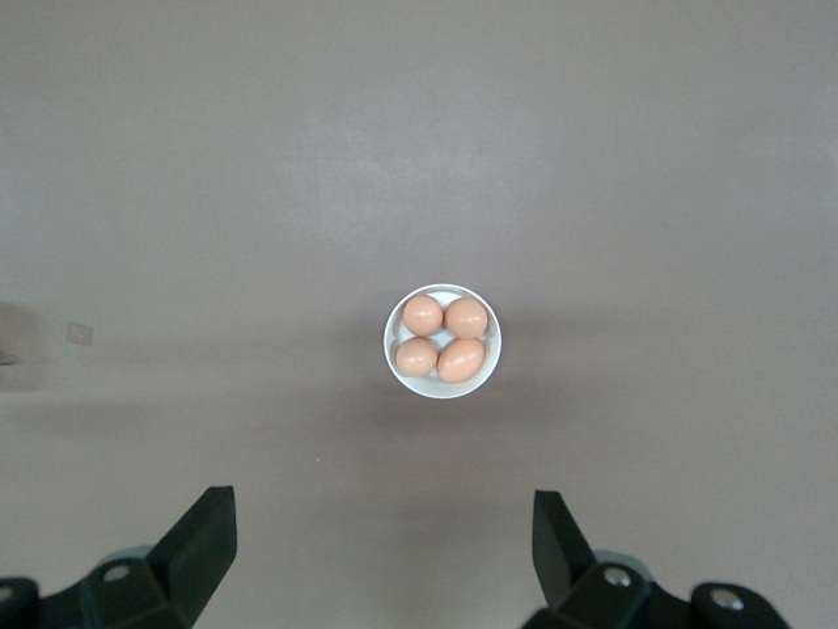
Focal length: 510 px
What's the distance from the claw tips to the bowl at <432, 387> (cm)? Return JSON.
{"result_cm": 37.2}
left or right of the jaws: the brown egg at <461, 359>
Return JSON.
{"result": "right"}
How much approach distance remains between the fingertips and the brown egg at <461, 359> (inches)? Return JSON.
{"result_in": 13.7}
